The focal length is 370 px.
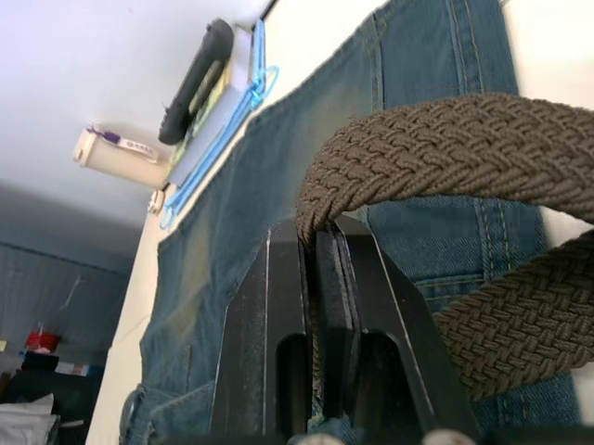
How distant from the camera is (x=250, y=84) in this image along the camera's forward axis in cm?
48.4

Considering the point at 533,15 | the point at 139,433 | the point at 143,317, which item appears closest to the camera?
the point at 533,15

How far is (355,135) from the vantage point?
0.245ft

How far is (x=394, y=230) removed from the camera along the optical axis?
0.19 metres

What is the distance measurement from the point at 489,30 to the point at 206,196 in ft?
1.37

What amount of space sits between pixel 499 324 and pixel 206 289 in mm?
347

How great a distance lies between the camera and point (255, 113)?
484mm

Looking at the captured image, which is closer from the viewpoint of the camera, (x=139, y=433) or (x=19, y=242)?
(x=139, y=433)

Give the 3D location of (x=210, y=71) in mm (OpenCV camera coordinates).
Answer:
(-131, -229, 563)

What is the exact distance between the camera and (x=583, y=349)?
8.4 centimetres

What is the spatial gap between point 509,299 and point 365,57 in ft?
0.79

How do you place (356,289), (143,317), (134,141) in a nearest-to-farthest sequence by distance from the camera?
1. (356,289)
2. (143,317)
3. (134,141)

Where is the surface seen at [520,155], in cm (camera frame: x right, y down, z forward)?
(3.9, -1.1, 6.2)

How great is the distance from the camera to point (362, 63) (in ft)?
0.93

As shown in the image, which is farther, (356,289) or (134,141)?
(134,141)

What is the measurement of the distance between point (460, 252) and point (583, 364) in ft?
0.23

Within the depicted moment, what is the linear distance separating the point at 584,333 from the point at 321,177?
73 millimetres

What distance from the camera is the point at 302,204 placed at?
7.8 cm

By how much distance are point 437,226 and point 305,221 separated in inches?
4.42

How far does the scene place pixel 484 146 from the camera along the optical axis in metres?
0.06

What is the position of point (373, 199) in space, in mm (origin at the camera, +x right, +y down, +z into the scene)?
(15, -4, 69)

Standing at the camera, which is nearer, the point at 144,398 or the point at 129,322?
the point at 144,398

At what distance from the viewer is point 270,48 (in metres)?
0.52
